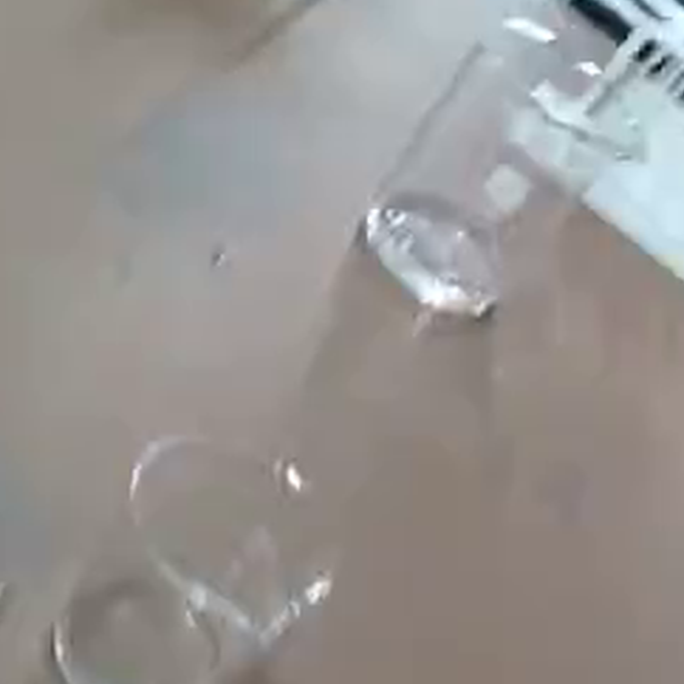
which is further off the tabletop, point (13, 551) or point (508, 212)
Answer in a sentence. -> Point (508, 212) is higher.
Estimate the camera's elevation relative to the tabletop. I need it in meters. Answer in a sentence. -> The camera is at 0.231 meters.
